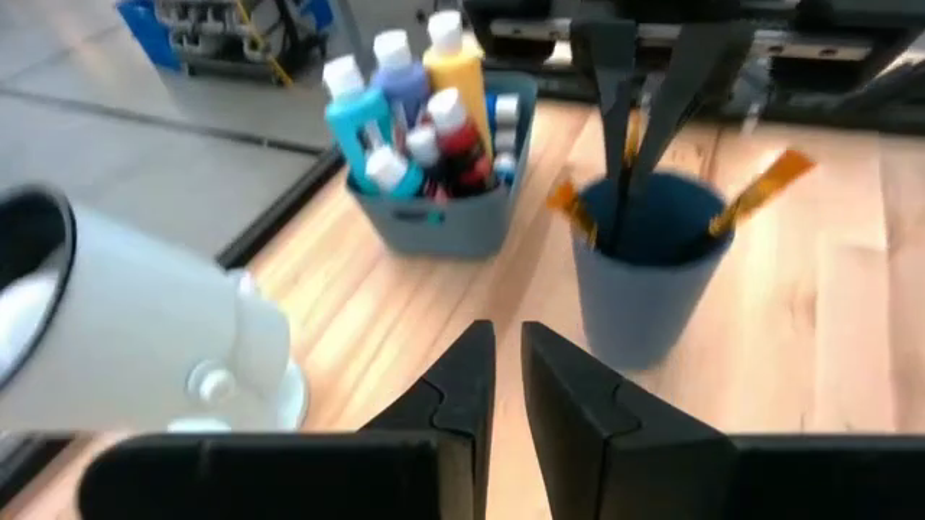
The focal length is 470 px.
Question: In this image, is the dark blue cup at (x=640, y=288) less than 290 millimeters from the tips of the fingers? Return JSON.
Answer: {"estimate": true}

